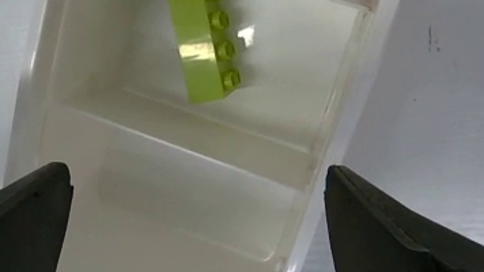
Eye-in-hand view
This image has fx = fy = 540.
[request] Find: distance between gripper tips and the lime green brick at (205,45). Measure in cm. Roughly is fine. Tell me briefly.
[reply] 14 cm from the fingertips.
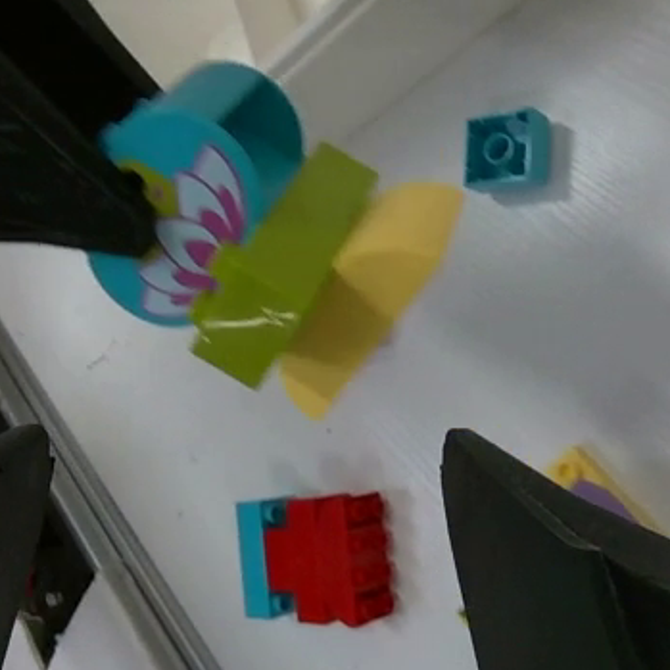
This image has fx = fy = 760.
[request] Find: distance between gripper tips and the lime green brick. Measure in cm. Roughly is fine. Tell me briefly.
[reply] 3 cm from the fingertips.
